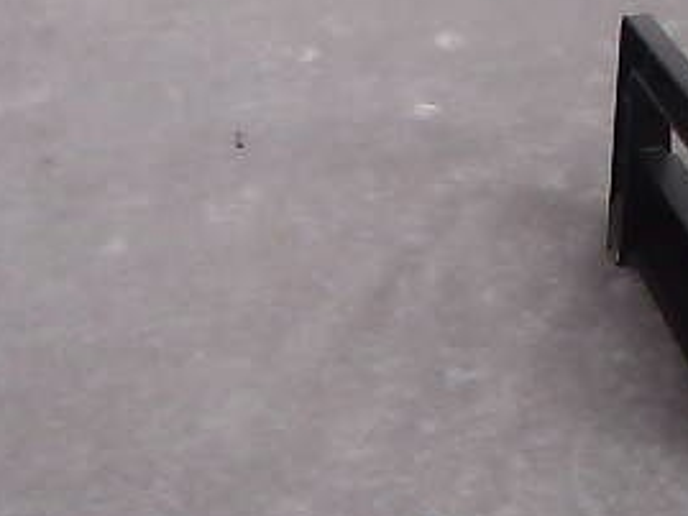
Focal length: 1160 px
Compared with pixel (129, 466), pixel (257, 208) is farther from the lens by 112 mm.
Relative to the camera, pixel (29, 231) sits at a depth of 417 mm.
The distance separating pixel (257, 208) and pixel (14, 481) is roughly 147 mm.
